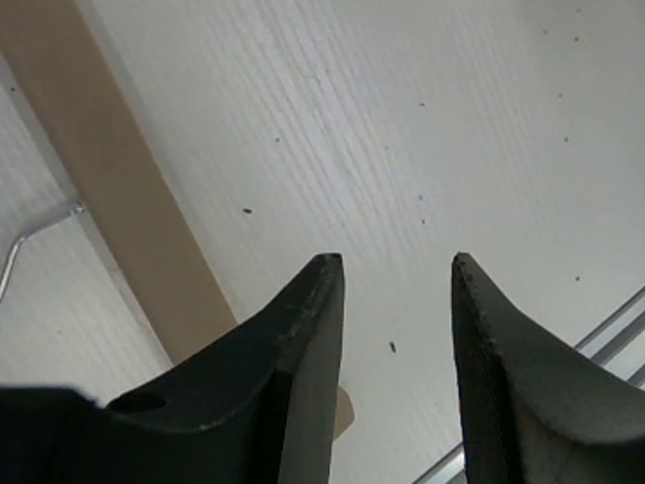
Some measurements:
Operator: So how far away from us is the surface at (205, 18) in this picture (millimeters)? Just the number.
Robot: 267
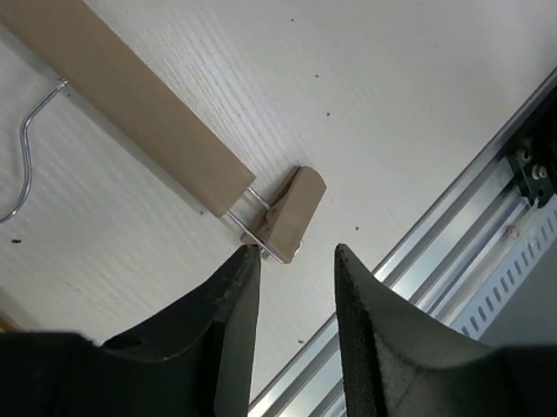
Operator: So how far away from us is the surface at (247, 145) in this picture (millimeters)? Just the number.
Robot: 247
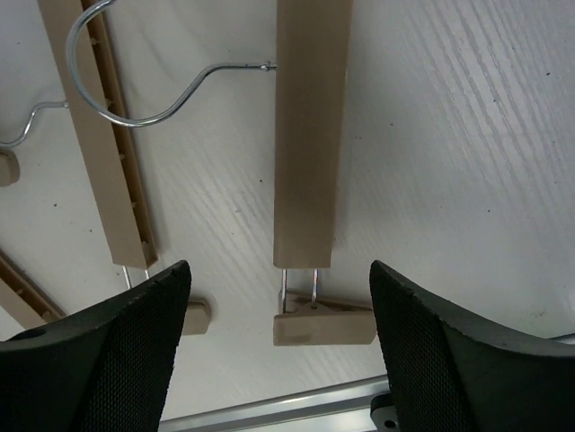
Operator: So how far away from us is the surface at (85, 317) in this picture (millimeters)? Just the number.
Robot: 88
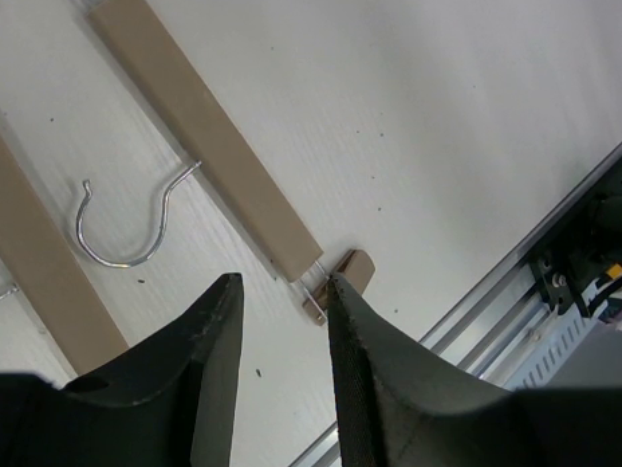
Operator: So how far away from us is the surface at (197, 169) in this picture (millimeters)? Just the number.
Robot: 297
